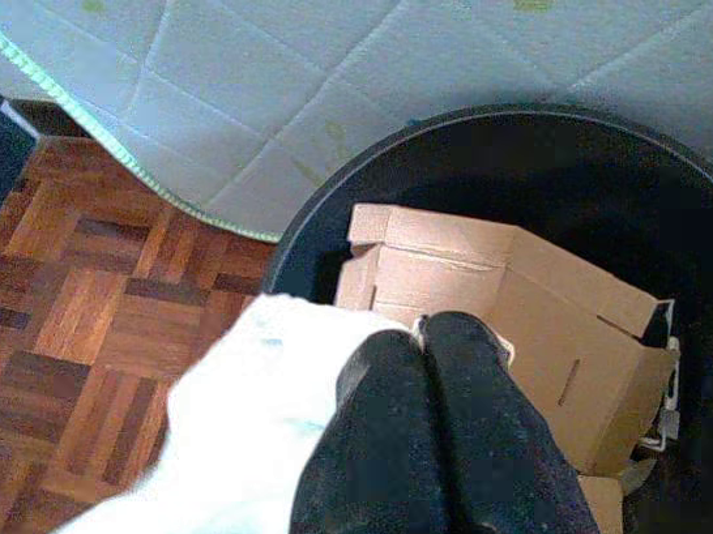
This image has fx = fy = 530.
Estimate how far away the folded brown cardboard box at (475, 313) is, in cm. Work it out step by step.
Actual size ~ 22.9 cm
Edge pixels: (351, 252), (658, 404)
Size in the image = sqrt((658 - 351)**2 + (404 - 252)**2) = 343 px
Distance = focal length * actual size / size in the image = 530 * 22.9 / 343 = 35.4 cm
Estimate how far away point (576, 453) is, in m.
0.352
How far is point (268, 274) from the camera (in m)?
0.313
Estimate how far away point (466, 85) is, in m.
0.327
